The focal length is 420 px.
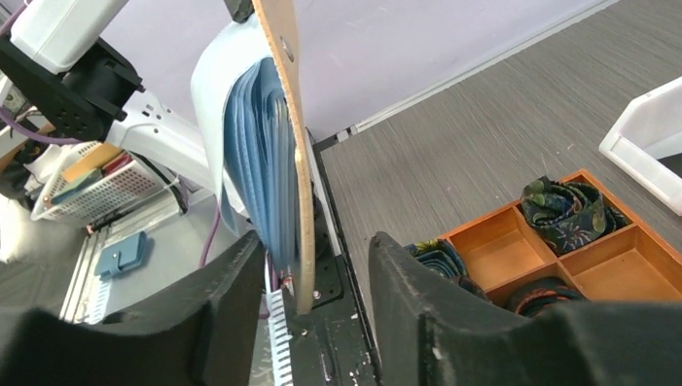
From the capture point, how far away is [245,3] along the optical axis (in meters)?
0.16

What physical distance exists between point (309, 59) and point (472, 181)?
37.3 cm

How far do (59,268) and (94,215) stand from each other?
75.76 inches

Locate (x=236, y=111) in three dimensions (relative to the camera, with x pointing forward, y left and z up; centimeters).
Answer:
(12.9, 3.2, 2.5)

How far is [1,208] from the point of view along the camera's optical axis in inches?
53.38

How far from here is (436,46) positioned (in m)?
0.81

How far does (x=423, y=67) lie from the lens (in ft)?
2.72

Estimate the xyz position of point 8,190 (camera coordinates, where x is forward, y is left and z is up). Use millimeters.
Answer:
(1312, 1086, 10)

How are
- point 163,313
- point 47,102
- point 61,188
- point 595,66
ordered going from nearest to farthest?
point 163,313, point 47,102, point 595,66, point 61,188

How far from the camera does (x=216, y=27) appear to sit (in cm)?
69.1

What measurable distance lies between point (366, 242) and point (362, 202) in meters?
0.08

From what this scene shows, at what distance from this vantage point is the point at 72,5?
0.34 m

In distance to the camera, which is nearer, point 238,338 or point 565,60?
point 238,338

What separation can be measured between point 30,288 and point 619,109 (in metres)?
3.04

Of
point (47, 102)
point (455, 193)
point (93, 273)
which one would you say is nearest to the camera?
point (47, 102)

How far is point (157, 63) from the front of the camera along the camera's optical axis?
27.93 inches

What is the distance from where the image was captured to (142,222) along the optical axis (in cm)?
89.5

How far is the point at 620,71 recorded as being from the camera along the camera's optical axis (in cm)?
61.8

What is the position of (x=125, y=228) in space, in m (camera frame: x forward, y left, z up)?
(0.908, 0.478, -0.077)

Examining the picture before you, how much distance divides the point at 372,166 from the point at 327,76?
0.21 metres

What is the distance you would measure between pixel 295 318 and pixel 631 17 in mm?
700

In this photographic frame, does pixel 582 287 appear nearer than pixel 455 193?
Yes

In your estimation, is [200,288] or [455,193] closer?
[200,288]
